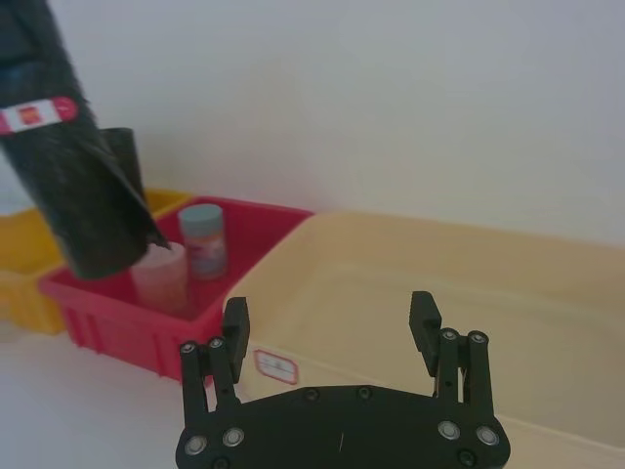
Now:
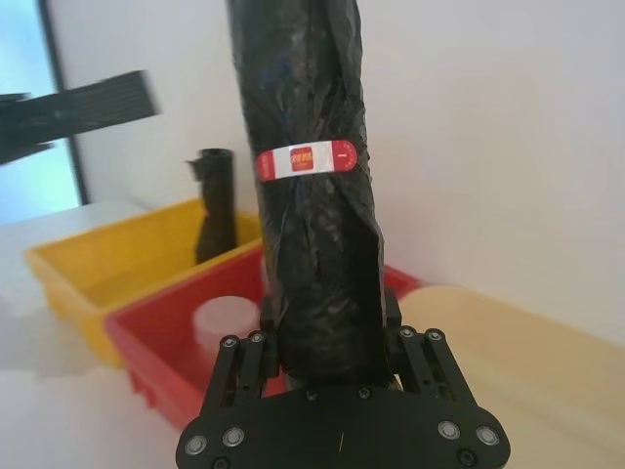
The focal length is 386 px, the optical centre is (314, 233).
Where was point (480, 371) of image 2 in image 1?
[372, 274]
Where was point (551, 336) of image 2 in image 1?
[415, 232]
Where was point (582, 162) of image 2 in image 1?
[411, 97]
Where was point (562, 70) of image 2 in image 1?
[387, 30]
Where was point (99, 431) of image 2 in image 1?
[51, 381]
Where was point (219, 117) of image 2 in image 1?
[110, 101]
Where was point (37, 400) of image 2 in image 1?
out of view
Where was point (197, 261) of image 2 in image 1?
hidden
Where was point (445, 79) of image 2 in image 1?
[309, 44]
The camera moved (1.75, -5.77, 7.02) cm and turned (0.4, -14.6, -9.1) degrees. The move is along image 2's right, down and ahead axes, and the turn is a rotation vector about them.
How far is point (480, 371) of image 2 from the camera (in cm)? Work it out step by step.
Same point in image 1: (372, 274)
Lens distortion: small
With the camera's turn undone = (372, 274) rotated by (-0.4, 14.6, 9.1) degrees = (470, 297)
Parallax in y = 297 - 371 = -74 px
Pixels from centre = 297 - 233 = 64 px
Depth = (focal length * move down - pixels from centre * move ahead) / parallax = (386 * (-5.77) - 64 * 7.02) / (-74) = (-2227.22 - 449.28) / (-74) = -2676.5 / (-74) = 36.2 cm
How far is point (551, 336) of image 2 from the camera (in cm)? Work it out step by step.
Same point in image 1: (415, 232)
Lens distortion: small
With the camera's turn undone = (415, 232) rotated by (-0.4, 14.6, 9.1) degrees = (528, 261)
Parallax in y = 261 - 336 = -75 px
Pixels from centre = 261 - 233 = 28 px
Depth = (focal length * move down - pixels from centre * move ahead) / parallax = (386 * (-5.77) - 28 * 7.02) / (-75) = (-2227.22 - 196.56) / (-75) = -2423.78 / (-75) = 32.3 cm
